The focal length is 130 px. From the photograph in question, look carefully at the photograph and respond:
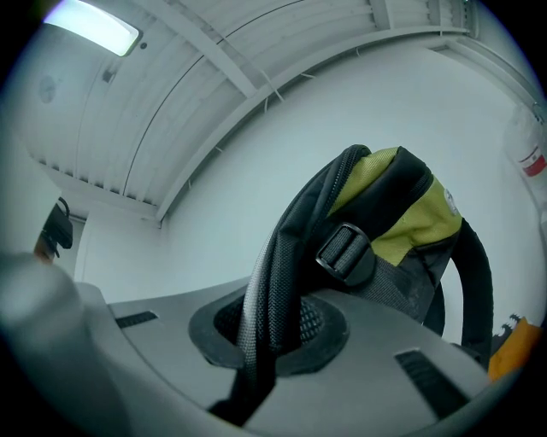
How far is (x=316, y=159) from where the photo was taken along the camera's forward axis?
708 mm

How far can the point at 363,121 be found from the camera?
23.33 inches

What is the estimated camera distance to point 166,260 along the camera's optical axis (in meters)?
1.204

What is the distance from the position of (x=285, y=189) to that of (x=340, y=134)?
0.490 m

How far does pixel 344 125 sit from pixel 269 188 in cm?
63.6

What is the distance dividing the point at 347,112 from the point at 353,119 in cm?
10.1

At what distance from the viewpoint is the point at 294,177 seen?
2.473 feet

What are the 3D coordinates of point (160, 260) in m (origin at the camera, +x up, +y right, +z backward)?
(-0.512, -1.297, -1.144)

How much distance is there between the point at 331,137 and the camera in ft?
2.267

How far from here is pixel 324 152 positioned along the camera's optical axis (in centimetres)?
69.2

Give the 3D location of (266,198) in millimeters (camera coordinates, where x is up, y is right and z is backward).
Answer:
(110, -51, -810)

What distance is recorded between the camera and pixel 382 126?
0.521 metres

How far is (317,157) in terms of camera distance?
0.709 meters

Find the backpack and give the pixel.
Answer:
(402,213)

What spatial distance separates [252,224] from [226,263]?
1.083 feet
